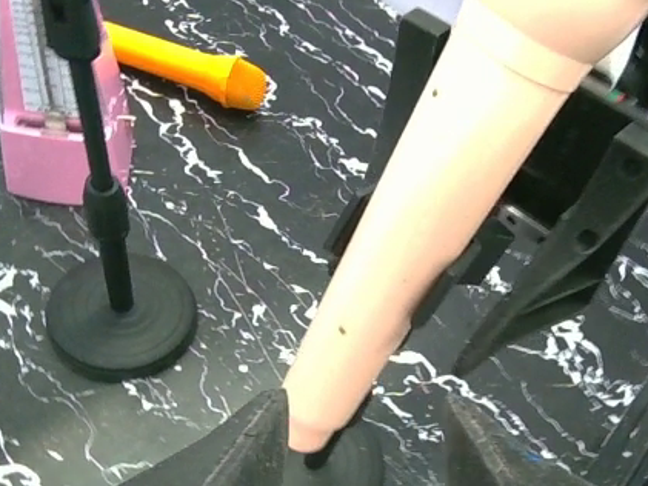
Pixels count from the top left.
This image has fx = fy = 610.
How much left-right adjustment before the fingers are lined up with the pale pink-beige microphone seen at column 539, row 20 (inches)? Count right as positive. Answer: 1.6
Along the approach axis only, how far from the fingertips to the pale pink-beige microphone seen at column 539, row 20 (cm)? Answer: 6.0
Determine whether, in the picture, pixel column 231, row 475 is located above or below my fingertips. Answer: below
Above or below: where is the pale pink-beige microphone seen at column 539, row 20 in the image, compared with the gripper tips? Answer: above
